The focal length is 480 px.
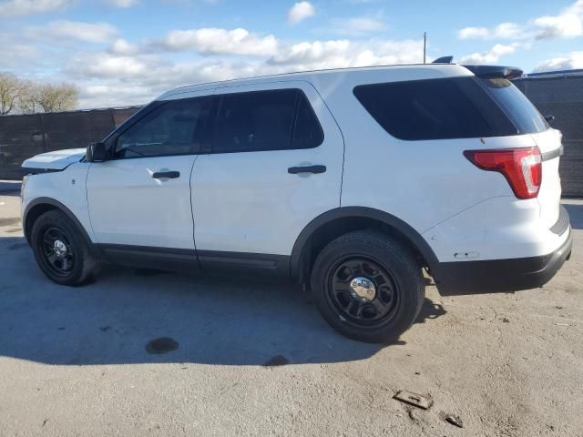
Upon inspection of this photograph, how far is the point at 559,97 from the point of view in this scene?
340 inches

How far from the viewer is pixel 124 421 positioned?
9.16 feet

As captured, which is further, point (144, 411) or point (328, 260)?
point (328, 260)

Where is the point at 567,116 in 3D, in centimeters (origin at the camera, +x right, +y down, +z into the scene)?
(493, -183, 866)

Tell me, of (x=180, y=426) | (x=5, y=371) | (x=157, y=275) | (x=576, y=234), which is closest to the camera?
(x=180, y=426)

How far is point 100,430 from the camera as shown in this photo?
8.96 feet

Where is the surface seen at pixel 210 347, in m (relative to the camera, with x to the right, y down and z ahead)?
(-0.61, 0.97, 3.64)

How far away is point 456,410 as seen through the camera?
9.09 ft

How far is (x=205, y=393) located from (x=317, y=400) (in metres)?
0.71

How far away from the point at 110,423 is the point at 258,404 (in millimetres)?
853

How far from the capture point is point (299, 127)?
144 inches

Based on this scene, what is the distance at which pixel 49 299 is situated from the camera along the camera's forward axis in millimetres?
4672

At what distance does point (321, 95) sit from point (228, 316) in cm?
201

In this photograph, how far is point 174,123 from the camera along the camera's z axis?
423cm

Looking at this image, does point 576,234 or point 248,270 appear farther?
point 576,234

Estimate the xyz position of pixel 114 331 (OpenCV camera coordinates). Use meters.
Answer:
(-1.45, 0.93, 3.96)

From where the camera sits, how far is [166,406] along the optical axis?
2.93 m

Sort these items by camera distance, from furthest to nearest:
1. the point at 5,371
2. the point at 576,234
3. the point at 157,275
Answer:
the point at 576,234 > the point at 157,275 > the point at 5,371

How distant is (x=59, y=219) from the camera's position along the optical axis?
4840 millimetres

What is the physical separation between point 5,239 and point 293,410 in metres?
6.04

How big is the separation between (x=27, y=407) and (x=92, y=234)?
79.1 inches

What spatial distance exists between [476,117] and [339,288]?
1520 mm

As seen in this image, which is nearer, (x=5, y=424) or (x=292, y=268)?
(x=5, y=424)
